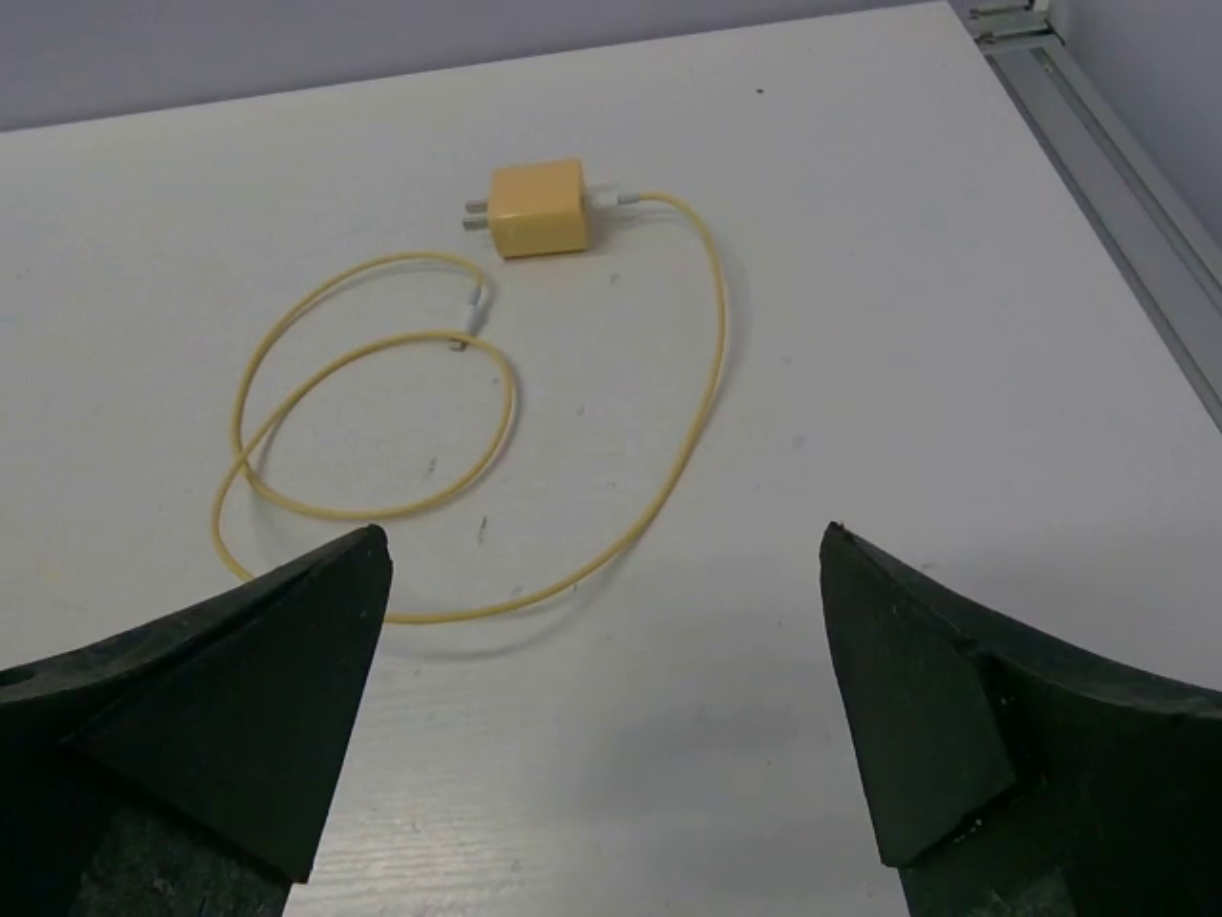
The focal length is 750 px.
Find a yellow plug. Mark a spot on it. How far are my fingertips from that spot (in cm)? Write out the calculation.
Where the fingertips would meet: at (598, 548), depth ≈ 14.9 cm
Yellow plug: at (531, 211), depth ≈ 33.5 cm
Forward = object depth − fingertip depth = 33.5 − 14.9 = 18.6 cm
Right of the fingertips ≈ -3.7 cm
Down from the fingertips ≈ -12.7 cm
Total distance = √(forward² + right² + down²) = √(18.6² + (-3.7)² + (-12.7)²) = 22.8 cm
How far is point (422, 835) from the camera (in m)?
0.22
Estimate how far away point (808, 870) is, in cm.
20.5
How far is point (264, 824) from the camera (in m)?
0.10
